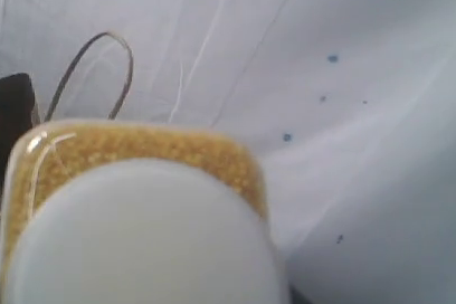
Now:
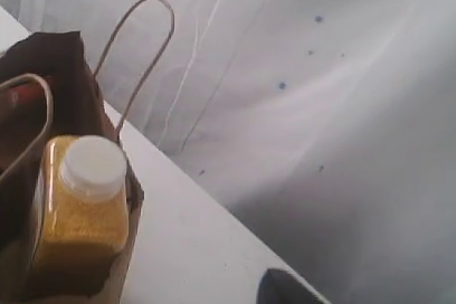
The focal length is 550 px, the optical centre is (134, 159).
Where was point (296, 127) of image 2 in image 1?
[306, 186]
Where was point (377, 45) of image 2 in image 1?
[409, 89]
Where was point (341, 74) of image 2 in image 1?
[362, 124]
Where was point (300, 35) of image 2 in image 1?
[309, 77]
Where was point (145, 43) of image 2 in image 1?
[120, 85]
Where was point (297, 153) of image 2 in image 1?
[308, 215]
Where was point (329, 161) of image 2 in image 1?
[347, 226]
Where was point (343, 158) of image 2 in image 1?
[366, 222]
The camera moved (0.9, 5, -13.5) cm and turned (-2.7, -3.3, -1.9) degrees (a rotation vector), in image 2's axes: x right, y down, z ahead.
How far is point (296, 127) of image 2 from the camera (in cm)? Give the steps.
Same point in image 1: (306, 186)
Lens distortion: small
Corrected for the turn = (306, 186) rotated by (2.7, 3.3, 1.9) degrees = (341, 167)
Disparity in x = 341 - 296 = 45 px
Pixels from centre = 341 - 134 = 207 px
Depth = (focal length × move right - pixels from centre × move ahead) / disparity = (550 × 0.9 - 207 × (-13.5)) / 45 = (495 - (-2794.5)) / 45 = 3289.5 / 45 = 73.1 cm
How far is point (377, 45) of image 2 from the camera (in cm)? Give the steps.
Same point in image 1: (409, 89)
Lens distortion: small
Corrected for the turn = (409, 89) rotated by (2.7, 3.3, 1.9) degrees = (455, 70)
Disparity in x = 455 - 377 = 78 px
Pixels from centre = 455 - 134 = 321 px
Depth = (focal length × move right - pixels from centre × move ahead) / disparity = (550 × 0.9 - 321 × (-13.5)) / 78 = (495 - (-4333.5)) / 78 = 4828.5 / 78 = 61.9 cm
